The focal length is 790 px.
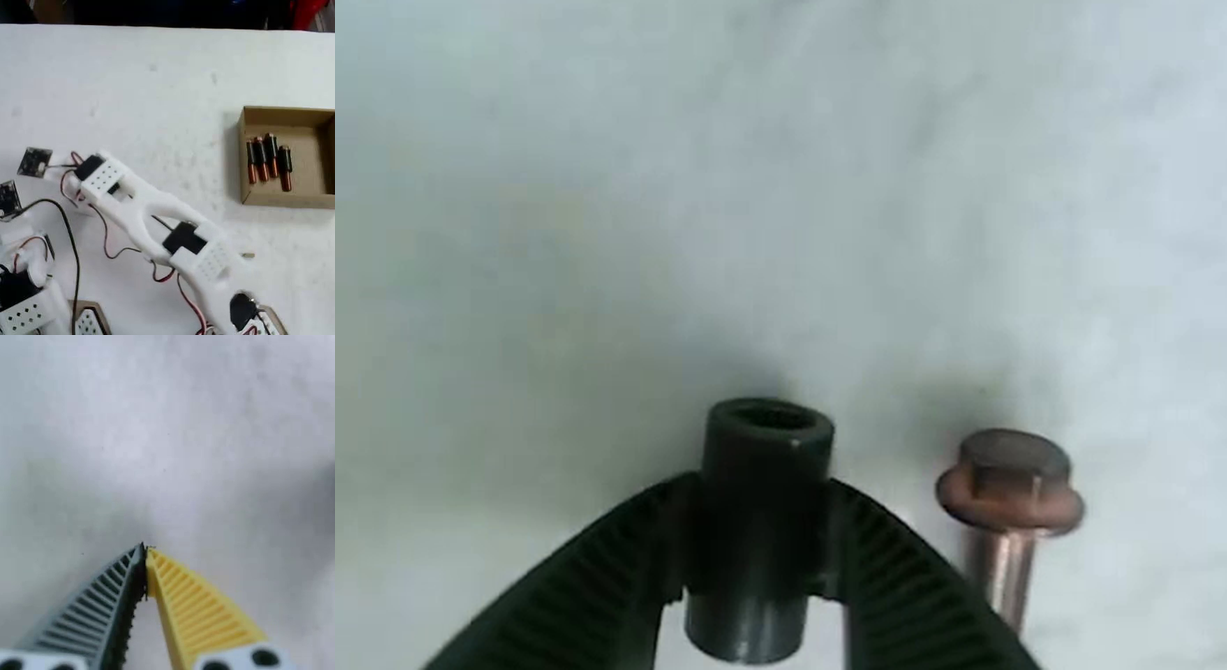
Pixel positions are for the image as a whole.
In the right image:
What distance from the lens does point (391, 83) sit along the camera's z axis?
0.413 feet

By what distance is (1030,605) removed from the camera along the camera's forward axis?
0.143 metres

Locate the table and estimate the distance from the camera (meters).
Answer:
[456, 159], 0.128 meters

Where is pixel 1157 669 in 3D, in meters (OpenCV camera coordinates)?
(0.069, 0.062, 0.145)

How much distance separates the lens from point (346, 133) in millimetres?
128

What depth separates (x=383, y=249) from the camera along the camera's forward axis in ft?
0.431

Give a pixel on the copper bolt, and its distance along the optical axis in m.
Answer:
(1012, 485), 0.122 m

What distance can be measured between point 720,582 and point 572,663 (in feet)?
0.119

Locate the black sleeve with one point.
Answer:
(756, 459)

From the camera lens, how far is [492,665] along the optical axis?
0.283 ft

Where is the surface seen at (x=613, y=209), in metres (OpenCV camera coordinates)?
(-0.027, -0.020, 0.128)

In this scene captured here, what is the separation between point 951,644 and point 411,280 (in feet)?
0.333

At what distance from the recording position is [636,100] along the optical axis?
125mm

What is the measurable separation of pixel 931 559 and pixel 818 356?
0.040 m

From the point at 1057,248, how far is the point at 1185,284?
22 millimetres

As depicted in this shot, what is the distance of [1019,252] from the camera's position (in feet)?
0.423

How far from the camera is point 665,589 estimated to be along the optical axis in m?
0.115
